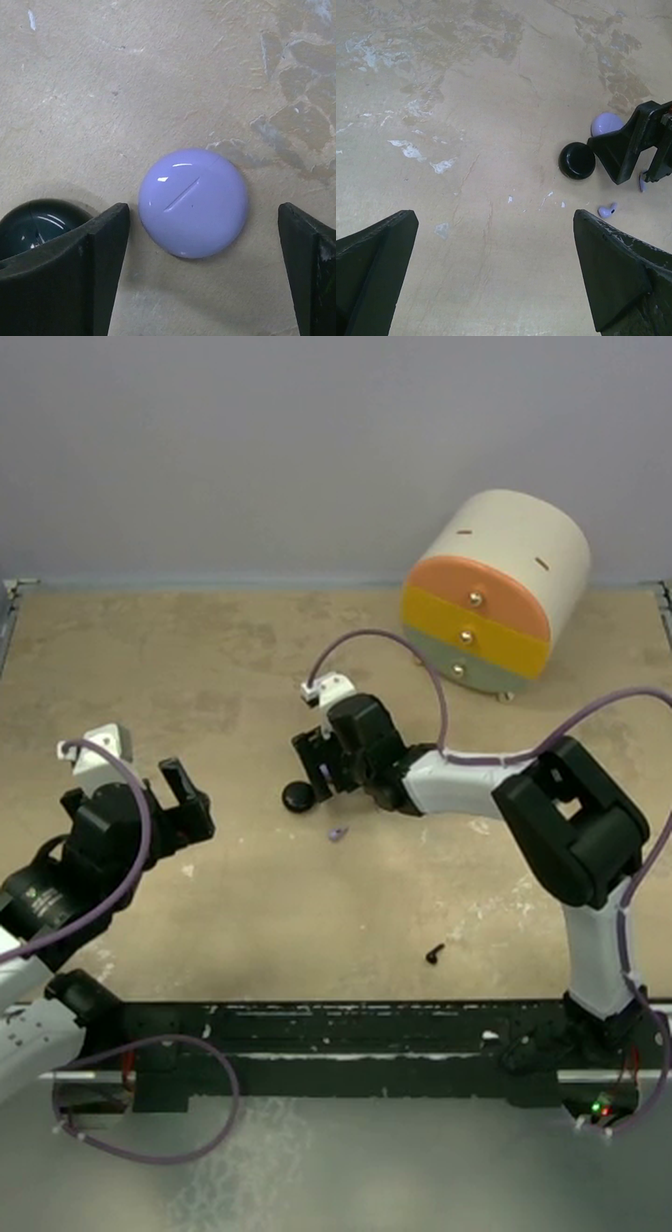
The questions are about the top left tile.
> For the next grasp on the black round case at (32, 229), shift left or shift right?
It's left for the black round case at (32, 229).
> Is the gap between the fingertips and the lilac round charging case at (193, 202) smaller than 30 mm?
yes
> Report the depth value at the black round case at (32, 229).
It's roughly 134 mm from the lens.
